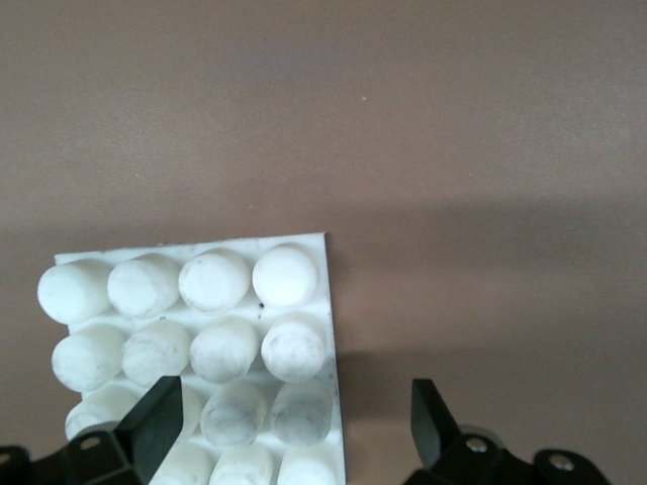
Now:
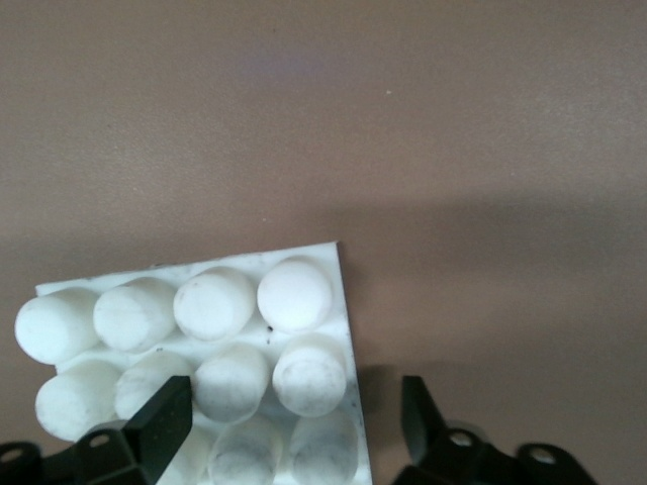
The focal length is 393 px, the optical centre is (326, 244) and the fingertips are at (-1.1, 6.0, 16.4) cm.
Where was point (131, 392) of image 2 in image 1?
[138, 352]
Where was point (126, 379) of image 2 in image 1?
[133, 341]
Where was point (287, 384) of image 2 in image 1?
[273, 353]
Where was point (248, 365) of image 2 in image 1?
[240, 335]
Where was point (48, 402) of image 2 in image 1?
[63, 357]
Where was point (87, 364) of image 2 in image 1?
[98, 326]
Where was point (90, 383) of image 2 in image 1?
[101, 343]
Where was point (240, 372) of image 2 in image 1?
[233, 340]
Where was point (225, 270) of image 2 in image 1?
[225, 251]
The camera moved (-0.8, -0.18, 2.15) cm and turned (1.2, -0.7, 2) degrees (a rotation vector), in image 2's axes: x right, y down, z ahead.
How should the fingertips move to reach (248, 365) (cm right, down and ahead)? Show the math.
Same point in image 1: (240, 335)
Lens distortion: small
Corrected for the turn = (240, 335) rotated by (-1.2, 0.7, -2) degrees = (248, 346)
Parallax in y = 346 − 365 = -19 px
Pixels from centre = 346 − 244 = 102 px
Depth = (focal length × move down − pixels from centre × move ahead) ÷ parallax = (393 × (-0.18) − 102 × 2.15) ÷ (-19) = (-70.74 − 219.3) ÷ (-19) = -290.04 ÷ (-19) = 15.3 cm
Right of the camera = (x − centre x) × depth ÷ focal length = (248 − 326) × 15.3 ÷ 393 = -3.0 cm
Down from the camera = (y − centre y) × depth ÷ focal length = (365 − 244) × 15.3 ÷ 393 = 4.7 cm
From the fingertips = (right, down, depth) − fingertips = (-3.0, 4.7, 15.3) − (-1.1, 6.0, 16.4) = (-1.9, -1.3, -1.1) cm
Would closing now pinch that exact spot? maybe
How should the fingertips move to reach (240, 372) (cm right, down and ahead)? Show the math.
Same point in image 1: (233, 340)
Lens distortion: small
Corrected for the turn = (233, 340) rotated by (-1.2, 0.7, -2) degrees = (241, 352)
Parallax in y = 352 − 372 = -20 px
Pixels from centre = 352 − 244 = 108 px
Depth = (focal length × move down − pixels from centre × move ahead) ÷ parallax = (393 × (-0.18) − 108 × 2.15) ÷ (-20) = (-70.74 − 232.2) ÷ (-20) = -302.94 ÷ (-20) = 15.1 cm
Right of the camera = (x − centre x) × depth ÷ focal length = (240 − 326) × 15.1 ÷ 393 = -3.3 cm
Down from the camera = (y − centre y) × depth ÷ focal length = (372 − 244) × 15.1 ÷ 393 = 4.9 cm
From the fingertips = (right, down, depth) − fingertips = (-3.3, 4.9, 15.1) − (-1.1, 6.0, 16.4) = (-2.2, -1.1, -1.3) cm
Would closing now pinch that exact spot? maybe
